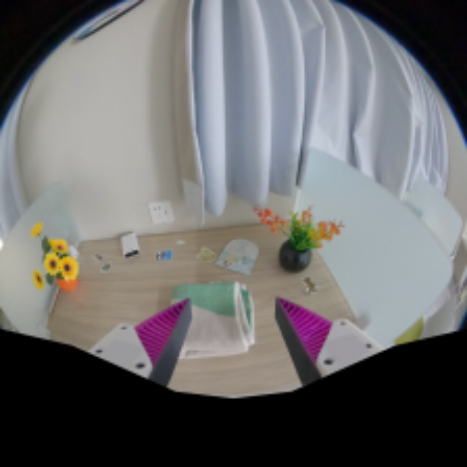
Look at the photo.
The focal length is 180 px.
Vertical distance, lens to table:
42.6 cm
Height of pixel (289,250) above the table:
7.1 cm
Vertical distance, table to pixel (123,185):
22.3 cm
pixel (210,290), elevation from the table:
4.6 cm
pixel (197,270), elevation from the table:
0.0 cm
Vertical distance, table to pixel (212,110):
43.2 cm
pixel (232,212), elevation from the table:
6.1 cm
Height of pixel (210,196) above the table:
21.0 cm
